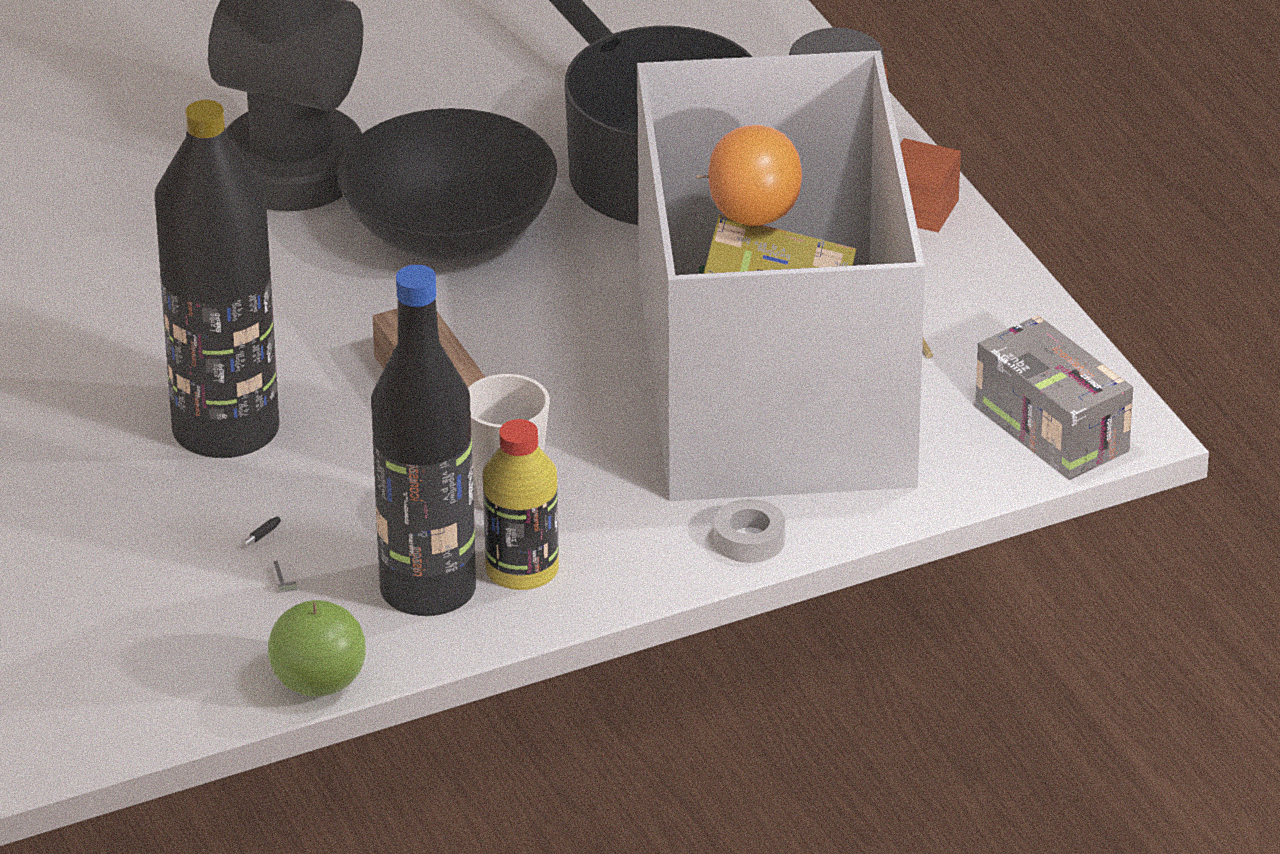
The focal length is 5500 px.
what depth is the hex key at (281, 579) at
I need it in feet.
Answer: Roughly 14.2 feet.
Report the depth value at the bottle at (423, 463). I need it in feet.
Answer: Roughly 13.8 feet.
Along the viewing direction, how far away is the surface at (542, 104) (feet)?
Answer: Roughly 15.9 feet.
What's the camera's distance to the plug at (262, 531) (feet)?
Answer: Roughly 14.3 feet.
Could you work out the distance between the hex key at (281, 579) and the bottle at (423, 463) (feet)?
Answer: Roughly 0.6 feet.
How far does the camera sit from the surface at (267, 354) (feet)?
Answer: Roughly 14.5 feet.
